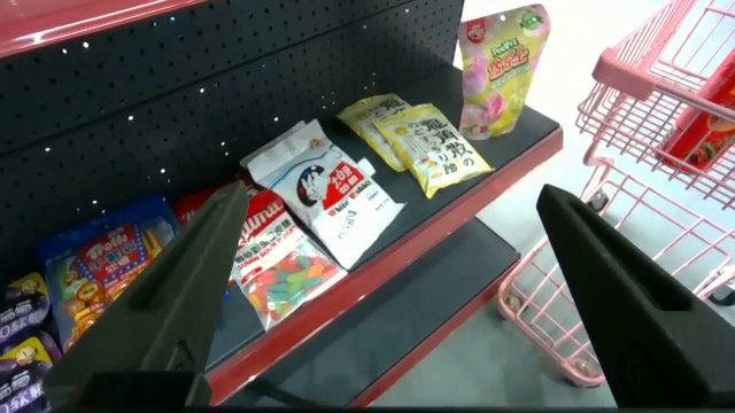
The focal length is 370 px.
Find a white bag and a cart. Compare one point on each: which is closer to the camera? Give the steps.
White bag: pixel (304, 168), depth ≈ 55.6 cm
Cart: pixel (662, 45), depth ≈ 65.3 cm
Depths: 55.6 < 65.3
Closer: white bag
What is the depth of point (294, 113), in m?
0.648
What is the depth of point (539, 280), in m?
1.003
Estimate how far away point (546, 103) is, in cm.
171.6
